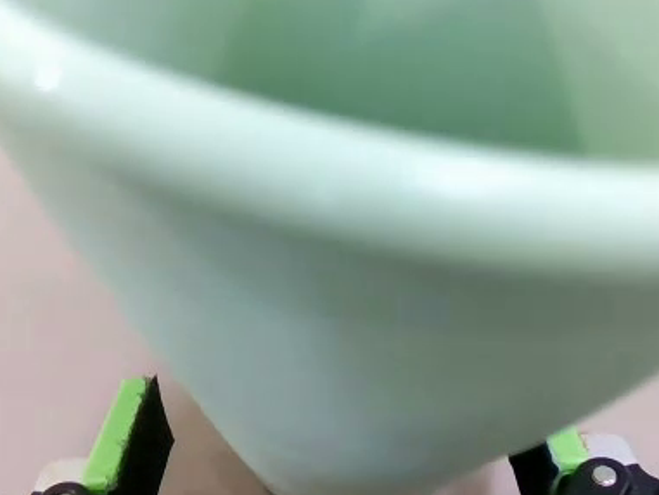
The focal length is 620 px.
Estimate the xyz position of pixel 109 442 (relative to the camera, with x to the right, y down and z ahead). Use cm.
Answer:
(-4.1, 3.7, 11.0)

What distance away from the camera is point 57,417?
16.5 cm

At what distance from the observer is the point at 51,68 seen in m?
0.054

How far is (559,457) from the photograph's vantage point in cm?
10.2

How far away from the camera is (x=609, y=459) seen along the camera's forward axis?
9.9 centimetres

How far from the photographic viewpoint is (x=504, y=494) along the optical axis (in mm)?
164

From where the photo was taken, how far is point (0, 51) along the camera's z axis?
2.13 inches

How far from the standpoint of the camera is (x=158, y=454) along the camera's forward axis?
0.124 metres

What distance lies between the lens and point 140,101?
0.054 metres

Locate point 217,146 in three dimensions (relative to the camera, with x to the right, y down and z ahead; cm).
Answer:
(-1.0, -0.9, 5.4)

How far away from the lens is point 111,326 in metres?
0.180
